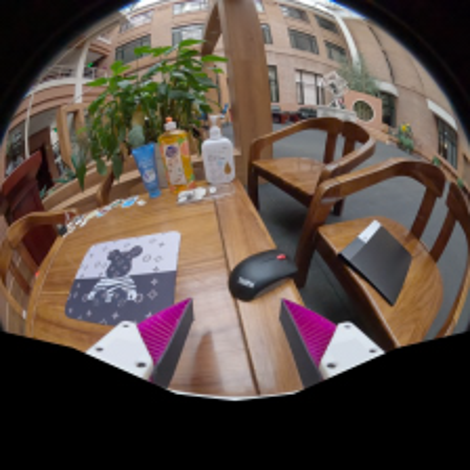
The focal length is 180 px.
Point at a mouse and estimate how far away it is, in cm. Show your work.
Position in the image: (259, 273)
Edges: (232, 289), (286, 257)
Apparent size = sqrt((286 - 232)^2 + (289 - 257)^2) = 63 px
Physical size ≈ 8.7 cm
Depth = focal length * physical size / apparent size = 180 * 8.7 / 63 = 24.9 cm
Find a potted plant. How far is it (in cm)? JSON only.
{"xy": [131, 105], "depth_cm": 58.0}
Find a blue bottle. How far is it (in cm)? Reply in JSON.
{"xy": [143, 156], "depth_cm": 43.2}
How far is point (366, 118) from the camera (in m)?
4.658
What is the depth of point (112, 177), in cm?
86.7
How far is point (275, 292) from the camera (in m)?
0.238
